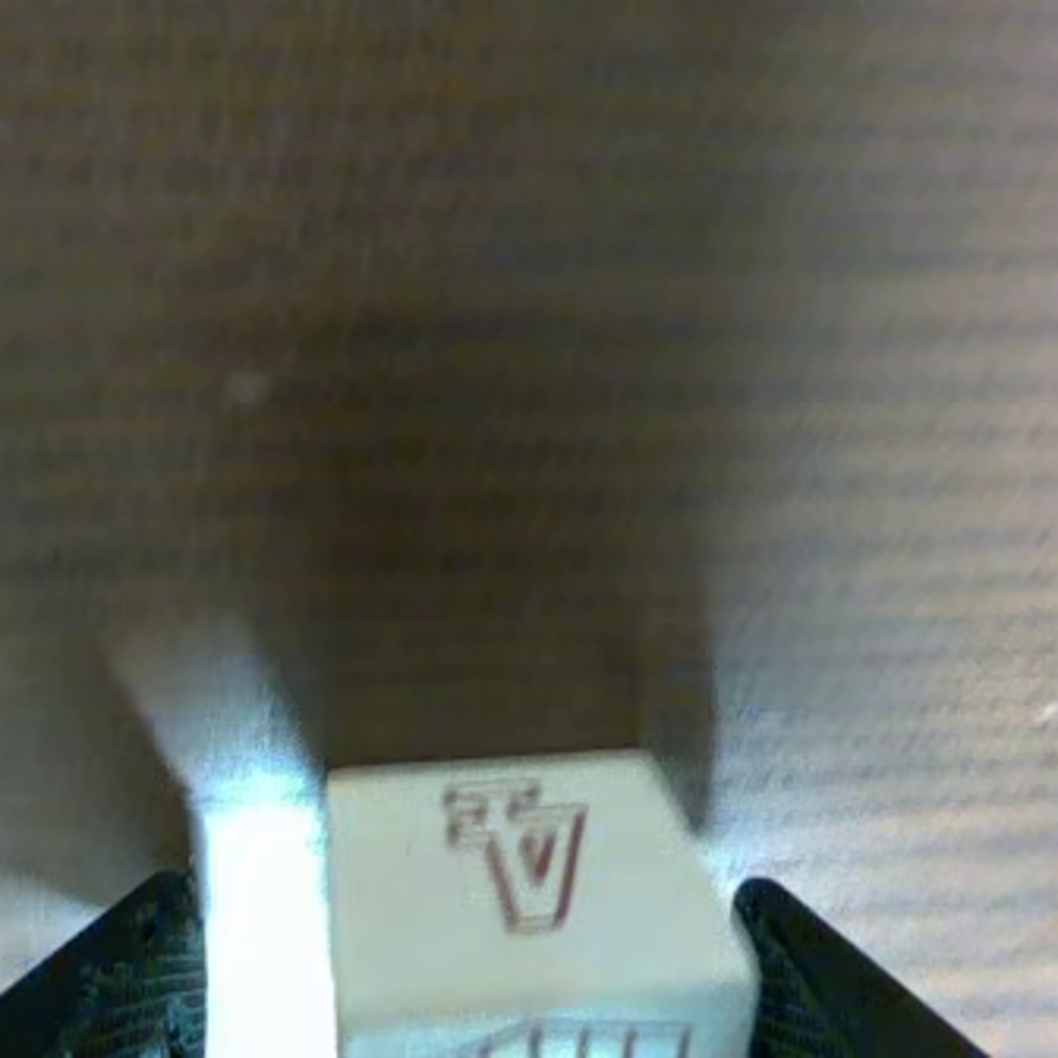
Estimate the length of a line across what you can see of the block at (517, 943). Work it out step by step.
Actual span ~ 3.0 cm
Edges: (332, 943), (744, 943)
Apparent span = 744 - 332 = 412 px
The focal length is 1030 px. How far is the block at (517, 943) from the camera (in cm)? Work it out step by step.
Distance from the camera = focal length * actual span / apparent span = 1030 * 3.0 / 412 = 7.5 cm
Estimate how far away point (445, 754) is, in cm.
9.5
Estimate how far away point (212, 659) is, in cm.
8.8
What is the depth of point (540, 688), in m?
0.094
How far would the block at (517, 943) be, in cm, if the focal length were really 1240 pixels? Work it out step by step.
Distance from the camera = focal length * actual span / apparent span = 1240 * 3.0 / 412 = 9.0 cm
